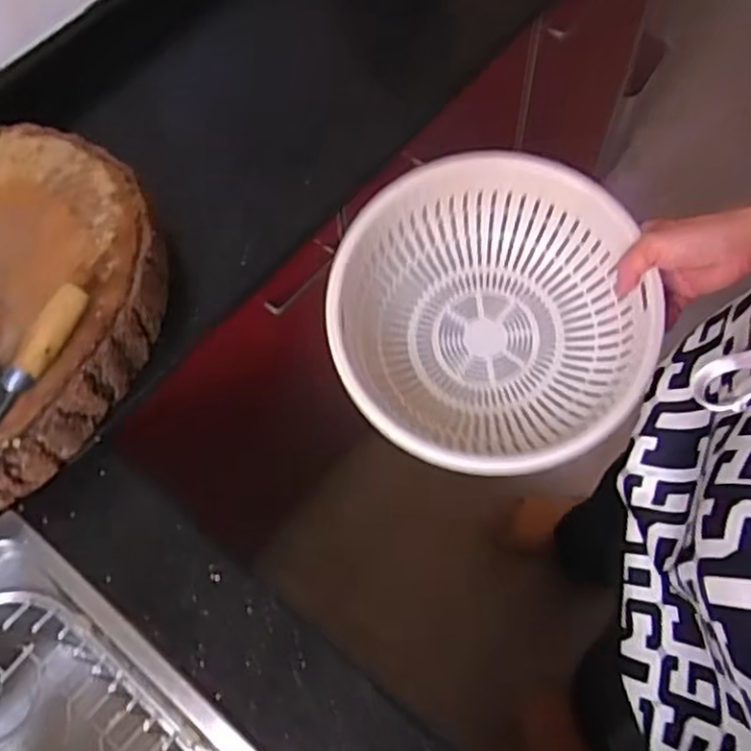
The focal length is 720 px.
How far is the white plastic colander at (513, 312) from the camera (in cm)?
63.3
